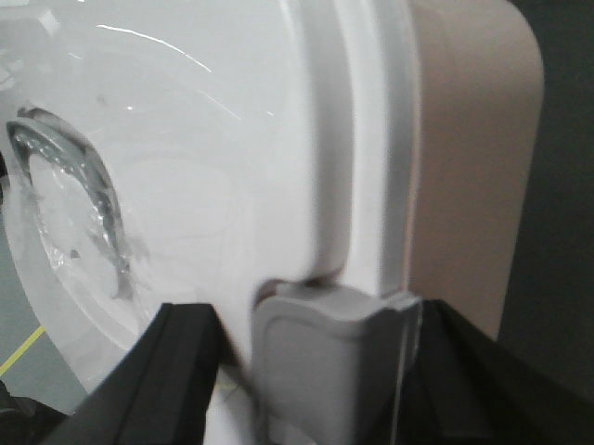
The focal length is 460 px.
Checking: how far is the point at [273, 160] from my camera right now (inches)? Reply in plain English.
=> By my estimate, the point at [273, 160] is 4 inches from the camera.
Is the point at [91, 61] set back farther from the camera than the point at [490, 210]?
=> yes
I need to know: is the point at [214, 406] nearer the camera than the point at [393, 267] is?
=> no
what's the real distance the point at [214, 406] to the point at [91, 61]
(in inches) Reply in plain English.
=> The vector from the point at [214, 406] to the point at [91, 61] has a length of 4 inches.
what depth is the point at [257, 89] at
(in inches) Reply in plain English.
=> Looking through the camera, the point at [257, 89] is about 3 inches away.
